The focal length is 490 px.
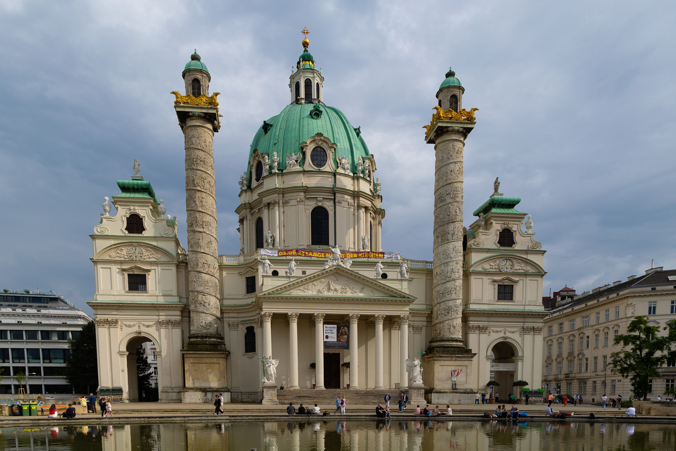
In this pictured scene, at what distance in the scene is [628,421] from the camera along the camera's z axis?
3089 cm

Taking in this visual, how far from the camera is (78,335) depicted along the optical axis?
197ft

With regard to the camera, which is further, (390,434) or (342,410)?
(342,410)

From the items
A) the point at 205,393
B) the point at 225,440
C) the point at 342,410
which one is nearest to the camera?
the point at 225,440

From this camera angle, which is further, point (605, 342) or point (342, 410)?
point (605, 342)

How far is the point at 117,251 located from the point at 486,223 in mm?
34141

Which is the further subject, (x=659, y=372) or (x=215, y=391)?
(x=659, y=372)

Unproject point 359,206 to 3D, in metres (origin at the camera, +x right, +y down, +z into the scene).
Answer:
(2.22, -2.00, 52.00)

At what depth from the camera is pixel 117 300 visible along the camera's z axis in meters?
41.9

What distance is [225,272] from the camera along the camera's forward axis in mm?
45781

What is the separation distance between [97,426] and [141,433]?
498 cm

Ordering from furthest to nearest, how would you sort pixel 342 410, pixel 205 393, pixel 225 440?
pixel 205 393 > pixel 342 410 > pixel 225 440

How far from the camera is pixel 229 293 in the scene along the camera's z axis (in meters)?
45.6

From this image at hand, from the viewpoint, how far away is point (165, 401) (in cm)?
4131

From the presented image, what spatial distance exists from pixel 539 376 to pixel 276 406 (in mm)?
25356

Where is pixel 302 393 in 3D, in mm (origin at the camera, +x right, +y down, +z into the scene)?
(-2719, 12770, 37656)

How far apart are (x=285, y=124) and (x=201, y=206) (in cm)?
1694

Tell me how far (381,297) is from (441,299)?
529 centimetres

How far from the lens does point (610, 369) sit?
155 feet

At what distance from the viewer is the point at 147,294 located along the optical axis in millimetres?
42688

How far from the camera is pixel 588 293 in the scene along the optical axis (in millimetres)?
66938

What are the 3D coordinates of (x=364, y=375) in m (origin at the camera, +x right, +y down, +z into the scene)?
(2.38, 13.47, 44.38)

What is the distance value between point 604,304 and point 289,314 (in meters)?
36.9
